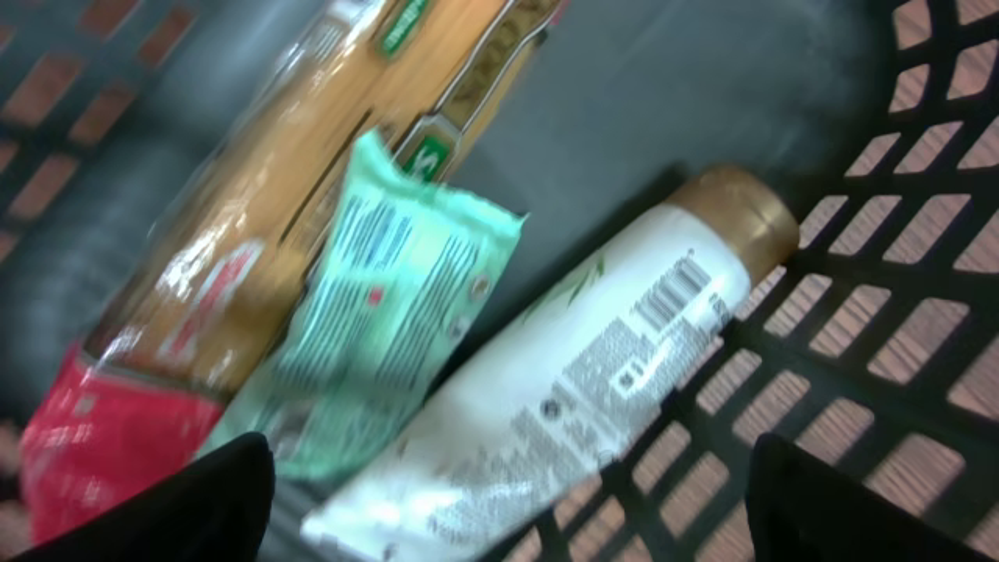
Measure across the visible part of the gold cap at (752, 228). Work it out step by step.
True size ≈ 4.4 cm
Edges: (698, 177), (785, 259)
Size in the image = √((785 − 698)² + (259 − 177)²) = 120 px
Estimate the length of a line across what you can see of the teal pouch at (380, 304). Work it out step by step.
True size ≈ 12.0 cm
Edges: (295, 476), (439, 186)
Size in the image = √((439 − 295)² + (476 − 186)²) = 324 px
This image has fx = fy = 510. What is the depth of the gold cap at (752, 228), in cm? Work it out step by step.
Distance = focal length × true size / size in the image = 510 × 4.4 / 120 = 18.7 cm
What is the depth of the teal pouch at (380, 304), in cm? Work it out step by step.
Distance = focal length × true size / size in the image = 510 × 12.0 / 324 = 18.9 cm
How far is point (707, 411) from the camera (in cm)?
17.9
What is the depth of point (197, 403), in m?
0.171
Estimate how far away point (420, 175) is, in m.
0.186
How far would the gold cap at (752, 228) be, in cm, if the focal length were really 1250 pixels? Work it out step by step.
Distance = focal length × true size / size in the image = 1250 × 4.4 / 120 = 45.8 cm
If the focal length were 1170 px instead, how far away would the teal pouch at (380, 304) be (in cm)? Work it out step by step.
Distance = focal length × true size / size in the image = 1170 × 12.0 / 324 = 43.3 cm
